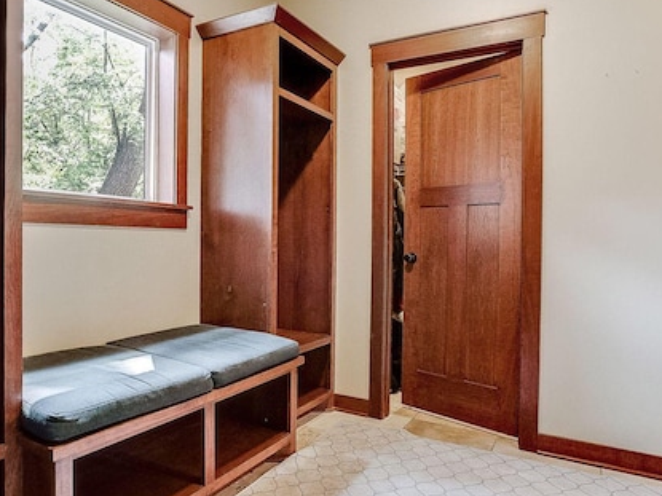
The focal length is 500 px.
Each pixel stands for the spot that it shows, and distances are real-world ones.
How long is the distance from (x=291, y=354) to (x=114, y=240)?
3.01ft

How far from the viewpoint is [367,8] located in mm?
2910

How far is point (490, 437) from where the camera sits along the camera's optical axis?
2.71m

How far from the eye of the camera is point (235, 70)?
246 centimetres

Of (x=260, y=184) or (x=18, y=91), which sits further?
(x=260, y=184)

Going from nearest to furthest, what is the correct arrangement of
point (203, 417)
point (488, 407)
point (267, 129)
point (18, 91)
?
point (18, 91) → point (203, 417) → point (267, 129) → point (488, 407)

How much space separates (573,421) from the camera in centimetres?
247

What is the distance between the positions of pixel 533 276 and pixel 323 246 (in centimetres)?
113

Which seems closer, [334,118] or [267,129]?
[267,129]

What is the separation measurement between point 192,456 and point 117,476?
292 millimetres

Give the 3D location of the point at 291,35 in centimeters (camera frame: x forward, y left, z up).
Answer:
(248, 21, 108)

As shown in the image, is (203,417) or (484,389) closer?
(203,417)

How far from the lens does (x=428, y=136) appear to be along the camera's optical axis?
10.1 feet

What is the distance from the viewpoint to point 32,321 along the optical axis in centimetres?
174

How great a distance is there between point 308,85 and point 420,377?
6.28 feet

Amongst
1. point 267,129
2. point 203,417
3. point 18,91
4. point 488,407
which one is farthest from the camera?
point 488,407

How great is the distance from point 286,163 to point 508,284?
1456 millimetres

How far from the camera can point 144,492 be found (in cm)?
165

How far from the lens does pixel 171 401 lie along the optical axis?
1.51 meters

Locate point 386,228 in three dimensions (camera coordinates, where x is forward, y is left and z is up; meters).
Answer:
(2.87, -0.31, 0.11)

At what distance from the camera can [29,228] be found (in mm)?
1717

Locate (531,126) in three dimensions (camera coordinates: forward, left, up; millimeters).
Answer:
(2527, -964, 592)

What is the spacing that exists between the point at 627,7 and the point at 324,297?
2.01 m
